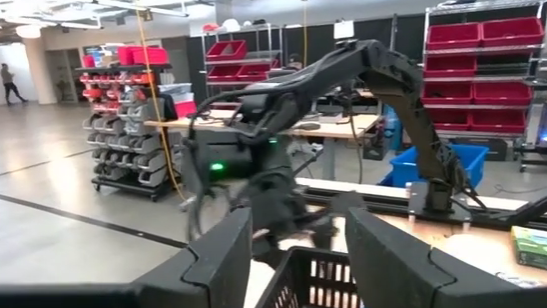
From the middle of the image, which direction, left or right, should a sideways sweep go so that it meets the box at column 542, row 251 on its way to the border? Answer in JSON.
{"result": "right"}
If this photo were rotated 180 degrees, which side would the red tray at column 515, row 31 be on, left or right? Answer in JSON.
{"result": "left"}
